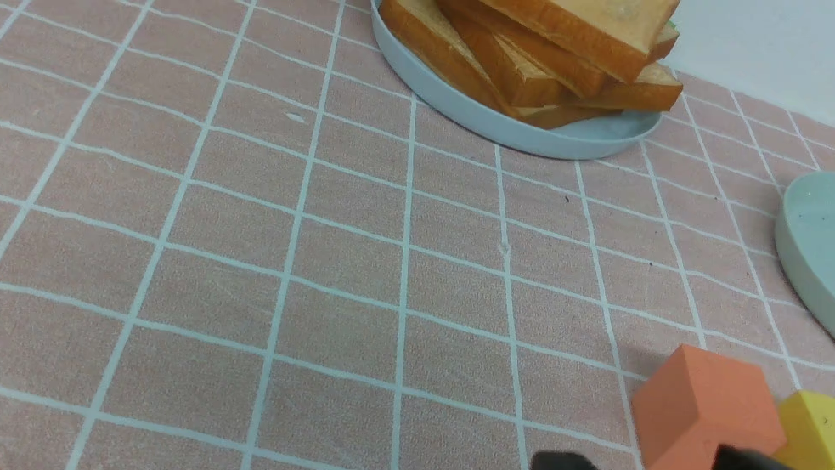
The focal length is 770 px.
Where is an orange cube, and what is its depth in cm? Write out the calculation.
Location: (702, 404)
Endpoints: (639, 441), (764, 381)
Apparent size = sqrt((764 - 639)^2 + (441 - 381)^2) = 139 px
True size: about 4.7 cm
Depth = focal length * true size / apparent size = 770 * 4.7 / 139 = 26.0 cm
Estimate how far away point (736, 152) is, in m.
0.494
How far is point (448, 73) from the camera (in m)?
0.407
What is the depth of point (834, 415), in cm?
27.5
